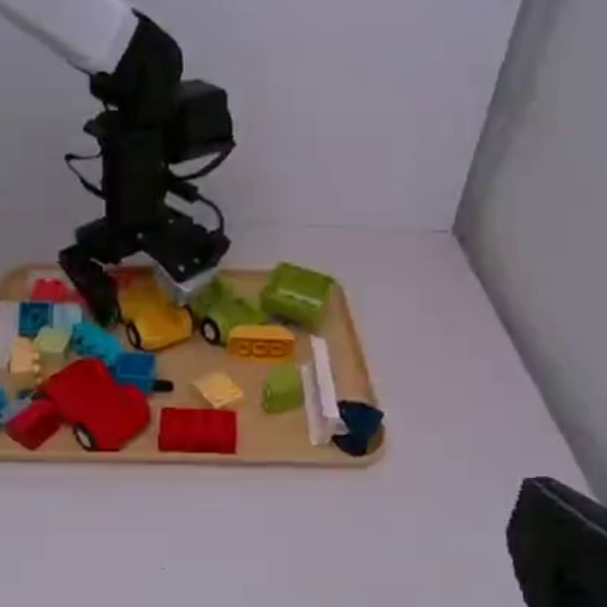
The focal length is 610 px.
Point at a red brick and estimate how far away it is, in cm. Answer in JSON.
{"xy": [196, 430], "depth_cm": 50.4}
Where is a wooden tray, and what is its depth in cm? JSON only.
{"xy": [142, 456], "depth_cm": 49.6}
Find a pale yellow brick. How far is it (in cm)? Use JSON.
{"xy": [220, 388], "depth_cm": 54.6}
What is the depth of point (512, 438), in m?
0.55
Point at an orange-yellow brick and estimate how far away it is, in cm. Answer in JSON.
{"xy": [262, 343], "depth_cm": 58.9}
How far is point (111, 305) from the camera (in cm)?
59.0
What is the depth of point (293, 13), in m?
0.67
